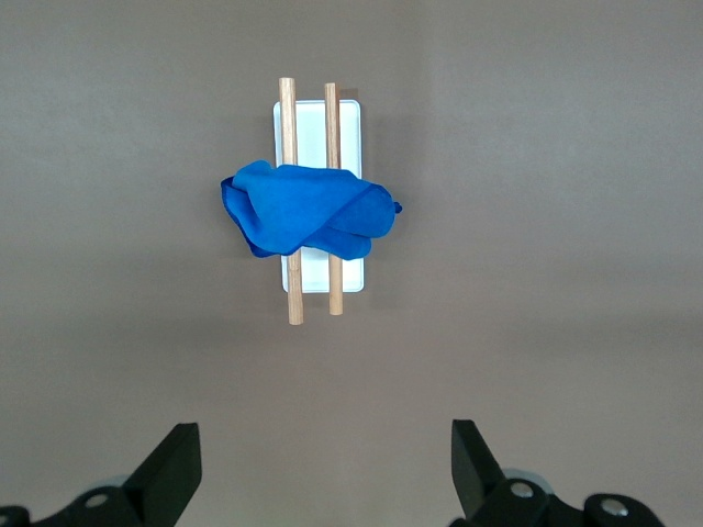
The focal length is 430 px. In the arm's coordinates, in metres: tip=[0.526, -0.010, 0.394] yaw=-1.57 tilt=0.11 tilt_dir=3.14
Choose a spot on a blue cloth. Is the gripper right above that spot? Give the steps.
Blue cloth: at (287, 208)
Where the gripper would land: (345, 268)
Gap right in the image ≈ -0.052 m
Gap up in the image ≈ 0.070 m
Image right, in the arm's axes = (cos(yaw), sin(yaw)) = (cos(-1.57), sin(-1.57)) = (0.001, -1.000)
Image up, in the arm's axes = (-sin(yaw), cos(yaw)) = (1.000, 0.001)
Move = gap right × image right + gap up × image up = -0.052 × (0.001, -1.000) + 0.070 × (1.000, 0.001) = (0.070, 0.052) m
Goal = tip + move = (0.526, -0.010) + (0.070, 0.052) = (0.596, 0.042) m
Distance to move = √(0.070² + 0.052²) = 0.087 m
Lined up (within 0.02 m)? 0.087 ≥ 0.02, so no
